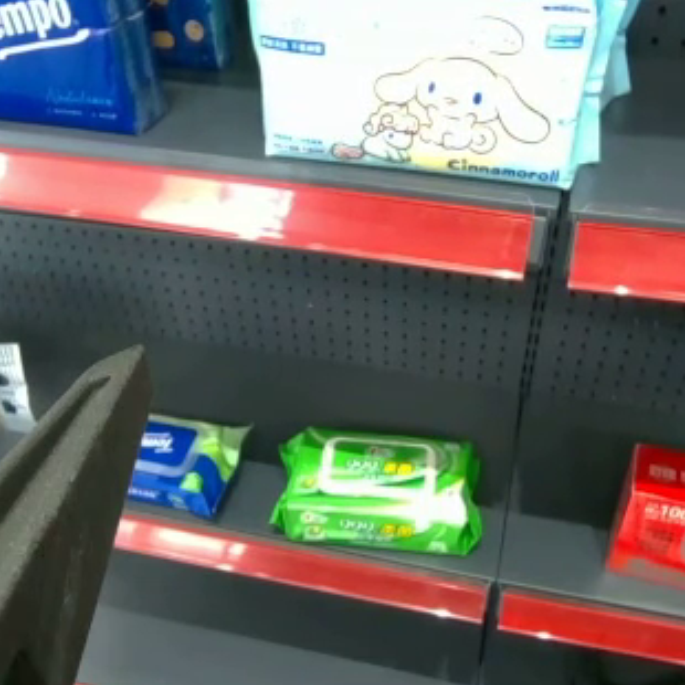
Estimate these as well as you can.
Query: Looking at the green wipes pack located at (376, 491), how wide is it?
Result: Somewhere near 11.3 cm.
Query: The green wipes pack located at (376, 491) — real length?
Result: About 17.8 cm.
